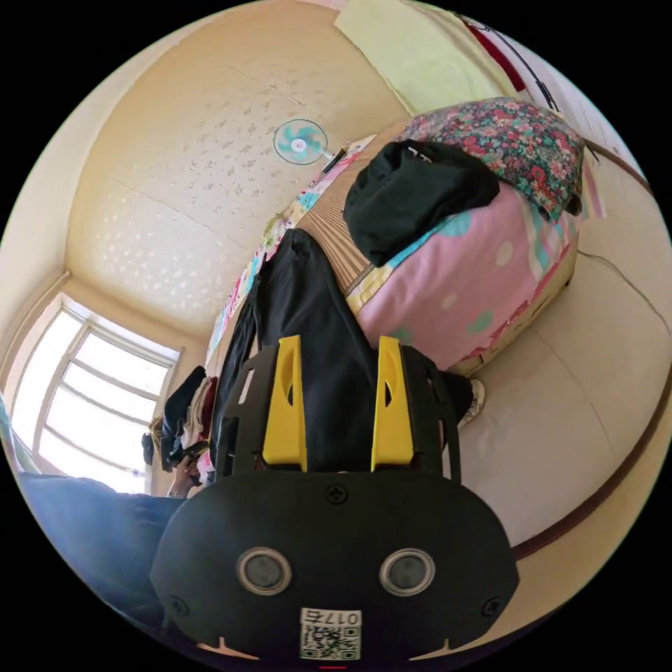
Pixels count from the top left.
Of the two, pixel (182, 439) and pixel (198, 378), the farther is pixel (198, 378).
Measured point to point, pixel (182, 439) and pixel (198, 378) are 14.4in apart.
